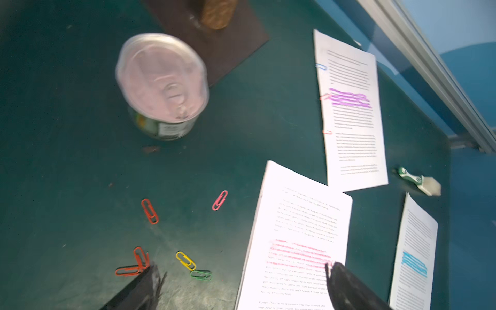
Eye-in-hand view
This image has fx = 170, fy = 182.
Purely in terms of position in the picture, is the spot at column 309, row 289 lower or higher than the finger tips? lower
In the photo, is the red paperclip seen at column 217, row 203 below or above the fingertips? above
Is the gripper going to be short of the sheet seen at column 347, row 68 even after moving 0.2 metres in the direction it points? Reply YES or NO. YES
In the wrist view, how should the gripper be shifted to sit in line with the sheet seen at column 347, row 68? right 0.223 metres; up 0.100 metres
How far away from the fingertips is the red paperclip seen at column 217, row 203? about 0.139 metres
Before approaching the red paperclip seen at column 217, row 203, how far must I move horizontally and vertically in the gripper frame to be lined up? left 0.035 metres; down 0.054 metres
